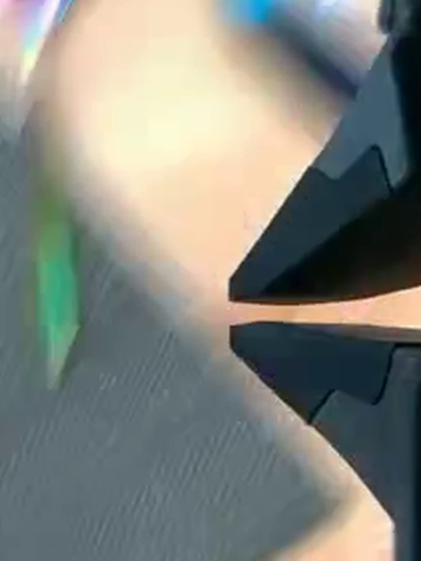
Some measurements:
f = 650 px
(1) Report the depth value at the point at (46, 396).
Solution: 19.5cm.
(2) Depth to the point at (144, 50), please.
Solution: 18.7cm.
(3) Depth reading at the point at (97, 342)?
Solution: 19.4cm.
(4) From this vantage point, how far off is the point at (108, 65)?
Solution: 18.7cm.
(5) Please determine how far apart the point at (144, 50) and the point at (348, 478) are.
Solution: 14.1cm.
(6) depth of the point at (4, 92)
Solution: 18.6cm.
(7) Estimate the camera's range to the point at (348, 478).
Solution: 20.2cm.
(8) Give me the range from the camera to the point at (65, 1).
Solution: 18.4cm.
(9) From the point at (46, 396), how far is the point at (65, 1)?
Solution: 11.3cm.
